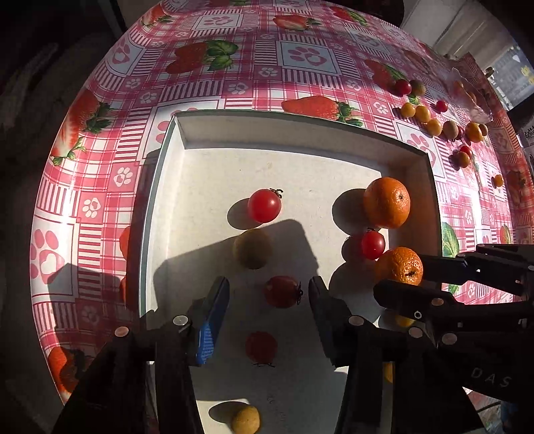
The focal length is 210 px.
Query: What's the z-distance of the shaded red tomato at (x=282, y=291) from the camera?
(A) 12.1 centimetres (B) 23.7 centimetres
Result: A
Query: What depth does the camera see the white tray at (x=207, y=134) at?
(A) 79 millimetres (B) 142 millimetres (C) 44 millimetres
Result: B
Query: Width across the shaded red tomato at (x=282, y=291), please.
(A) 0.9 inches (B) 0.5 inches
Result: A
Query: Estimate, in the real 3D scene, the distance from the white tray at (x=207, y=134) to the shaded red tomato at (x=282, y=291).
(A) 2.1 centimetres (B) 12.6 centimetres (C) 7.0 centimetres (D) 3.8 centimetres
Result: B
